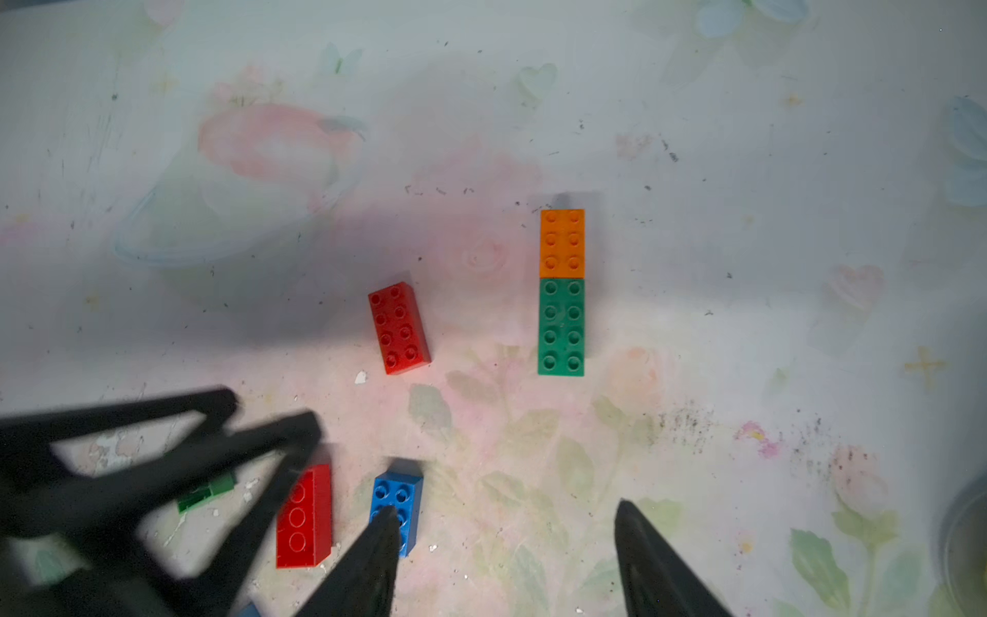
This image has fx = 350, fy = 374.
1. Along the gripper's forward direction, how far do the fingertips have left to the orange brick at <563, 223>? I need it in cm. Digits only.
19.5
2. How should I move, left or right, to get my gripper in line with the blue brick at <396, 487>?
left
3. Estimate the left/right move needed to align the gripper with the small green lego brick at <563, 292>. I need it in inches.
right by 1.8
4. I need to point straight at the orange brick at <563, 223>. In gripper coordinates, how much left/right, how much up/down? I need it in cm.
right by 4.6 and up by 3.3
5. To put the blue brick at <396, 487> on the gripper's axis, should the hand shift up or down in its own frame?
down
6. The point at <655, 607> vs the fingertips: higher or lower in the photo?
lower
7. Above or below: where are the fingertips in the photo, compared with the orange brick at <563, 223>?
below
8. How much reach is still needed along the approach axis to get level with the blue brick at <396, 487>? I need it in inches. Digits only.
4.6
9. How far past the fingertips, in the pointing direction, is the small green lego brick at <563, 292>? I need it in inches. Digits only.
6.6
